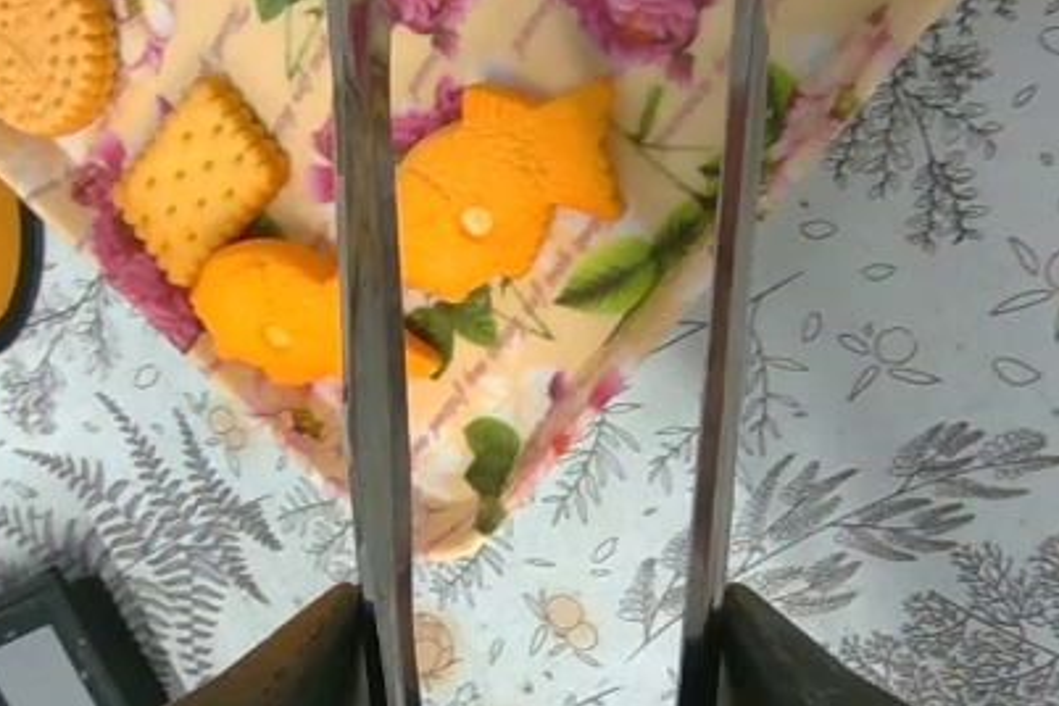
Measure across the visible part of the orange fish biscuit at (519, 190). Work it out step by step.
Real span ≈ 4.7 cm
Endpoints: (398, 198), (619, 185)
Span in pixels = sqrt((619 - 398)^2 + (198 - 185)^2) = 221 px
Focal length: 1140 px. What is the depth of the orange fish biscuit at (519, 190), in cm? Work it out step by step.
Distance = focal length * real span / span in pixels = 1140 * 4.7 / 221 = 24.2 cm
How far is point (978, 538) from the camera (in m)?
0.243
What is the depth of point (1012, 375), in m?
0.230
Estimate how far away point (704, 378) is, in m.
0.254
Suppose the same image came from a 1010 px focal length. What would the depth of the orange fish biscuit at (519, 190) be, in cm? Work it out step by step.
Distance = focal length * real span / span in pixels = 1010 * 4.7 / 221 = 21.5 cm
